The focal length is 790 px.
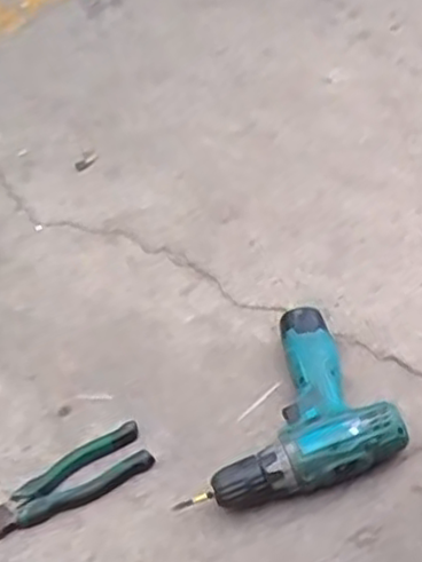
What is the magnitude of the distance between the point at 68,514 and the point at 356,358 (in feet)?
1.060

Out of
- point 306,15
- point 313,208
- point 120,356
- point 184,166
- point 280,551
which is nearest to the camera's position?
point 280,551

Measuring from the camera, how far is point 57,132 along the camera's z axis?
45.68 inches

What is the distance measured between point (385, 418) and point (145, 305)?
33.0cm

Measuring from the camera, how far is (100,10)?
1.411 metres

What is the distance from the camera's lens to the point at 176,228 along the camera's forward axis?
101.2cm

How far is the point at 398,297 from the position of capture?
0.872m

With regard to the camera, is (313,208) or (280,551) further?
(313,208)

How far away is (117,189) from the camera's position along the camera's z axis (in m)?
1.073

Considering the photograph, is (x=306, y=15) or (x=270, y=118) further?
(x=306, y=15)

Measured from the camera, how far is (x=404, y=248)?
922mm

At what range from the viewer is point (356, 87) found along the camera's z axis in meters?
1.153

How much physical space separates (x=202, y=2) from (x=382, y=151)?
1.664ft

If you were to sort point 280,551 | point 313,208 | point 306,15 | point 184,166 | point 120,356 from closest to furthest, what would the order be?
point 280,551
point 120,356
point 313,208
point 184,166
point 306,15

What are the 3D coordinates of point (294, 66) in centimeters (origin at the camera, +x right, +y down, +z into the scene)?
(12.9, -33.2, 121.6)

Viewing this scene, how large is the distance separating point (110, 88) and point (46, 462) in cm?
63.7

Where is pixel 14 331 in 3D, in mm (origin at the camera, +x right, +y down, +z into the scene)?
(-223, 57, 923)

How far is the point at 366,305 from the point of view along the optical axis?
873 mm

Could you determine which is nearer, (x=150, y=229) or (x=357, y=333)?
(x=357, y=333)

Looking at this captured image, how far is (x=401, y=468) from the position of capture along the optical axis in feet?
2.414

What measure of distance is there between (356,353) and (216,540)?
0.242m

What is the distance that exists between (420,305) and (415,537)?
0.264m

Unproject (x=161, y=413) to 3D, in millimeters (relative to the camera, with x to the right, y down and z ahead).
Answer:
(-50, 136, 819)
